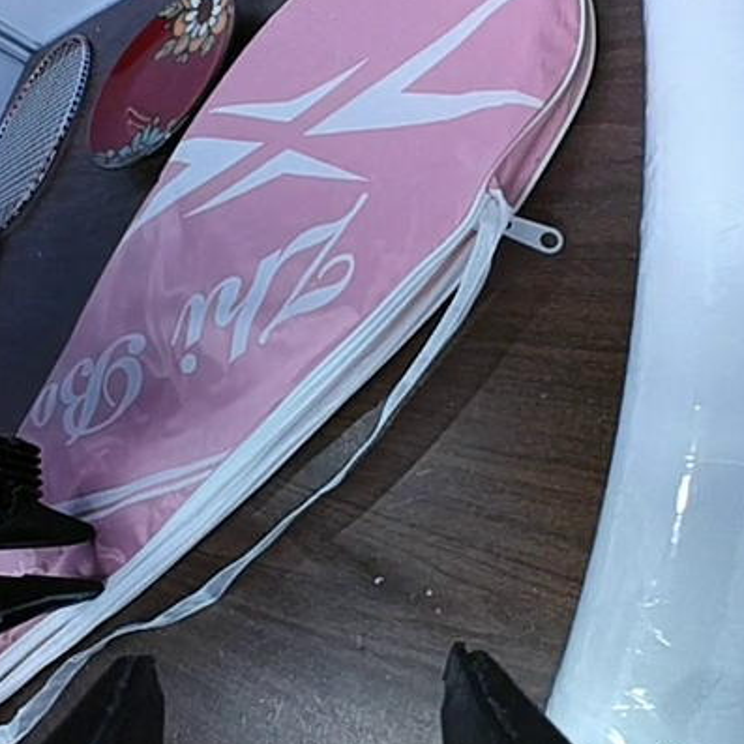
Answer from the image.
<question>If the gripper and the long white tube were listed in the camera's left-to-right order, would the long white tube come last?</question>
<answer>yes</answer>
<question>From the camera's view, if a tape measure were pulled out from the long white tube to reach the gripper, which way would it extend, left or right?</question>
<answer>left</answer>
